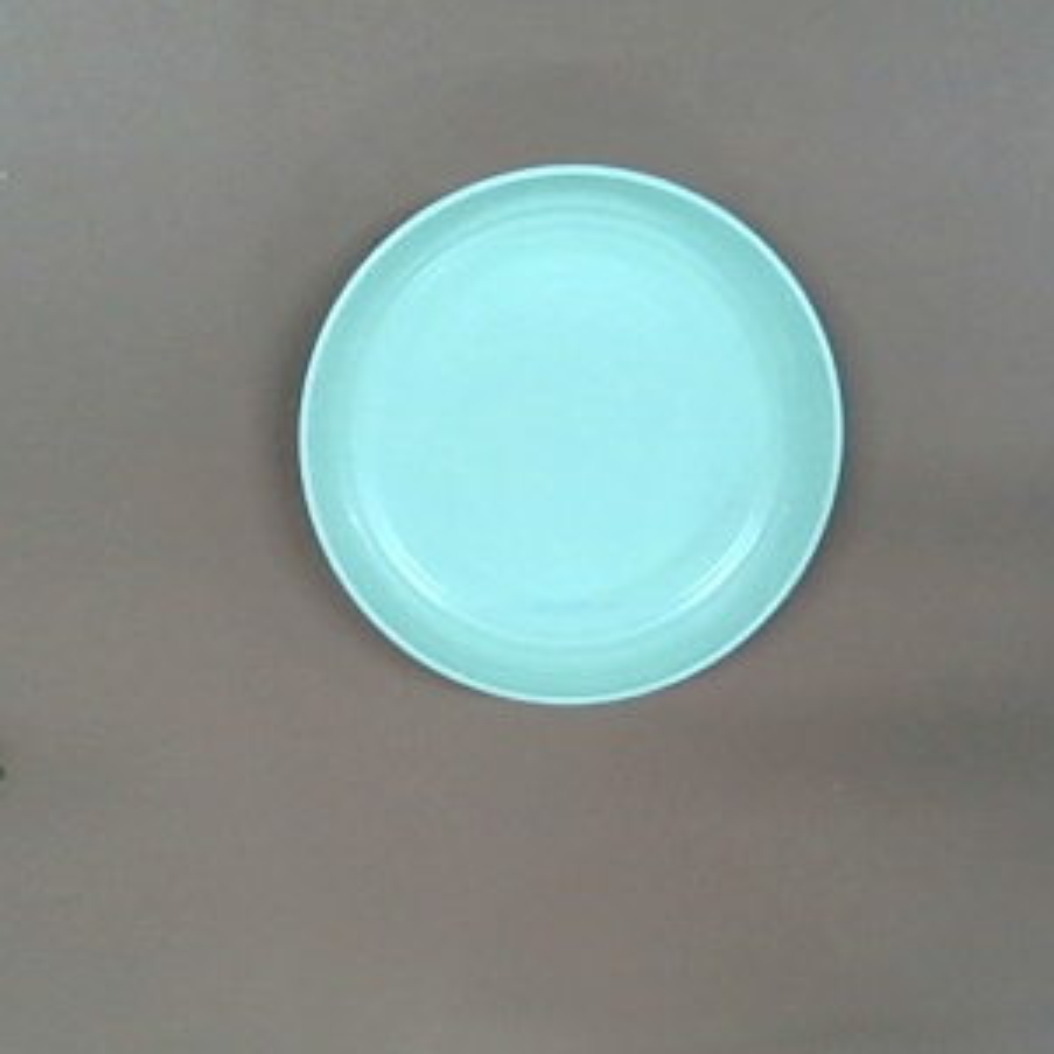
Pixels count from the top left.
Operator: 20 in: is the blue plate wider than that? Reply YES or NO.
Robot: NO.
